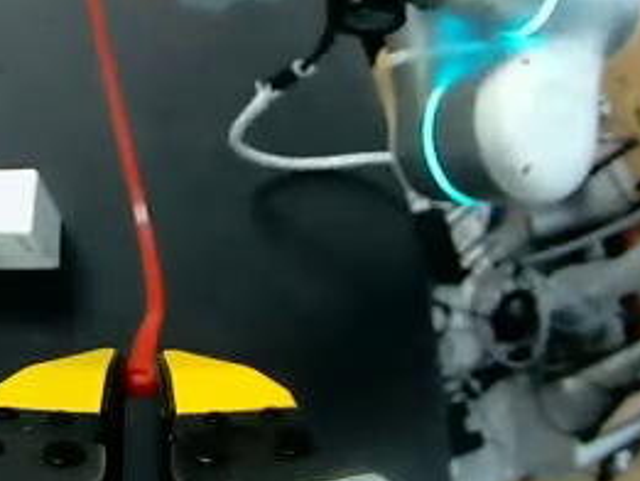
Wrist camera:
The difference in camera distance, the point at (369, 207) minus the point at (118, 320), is 0.108 metres.
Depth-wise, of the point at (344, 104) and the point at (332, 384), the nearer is the point at (332, 384).
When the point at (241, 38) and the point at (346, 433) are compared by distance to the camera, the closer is the point at (346, 433).
